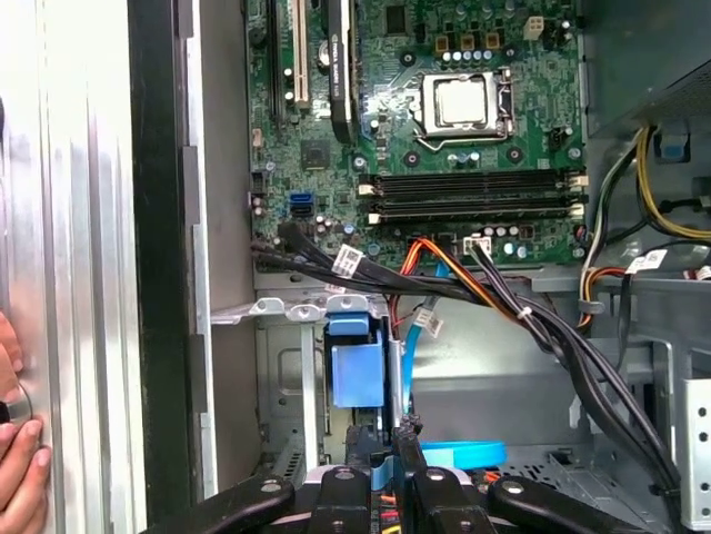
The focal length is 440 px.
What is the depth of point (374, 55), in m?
0.327
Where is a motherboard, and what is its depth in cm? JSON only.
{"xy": [408, 119], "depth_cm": 32.5}
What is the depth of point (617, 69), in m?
0.288
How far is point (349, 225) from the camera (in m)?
0.319
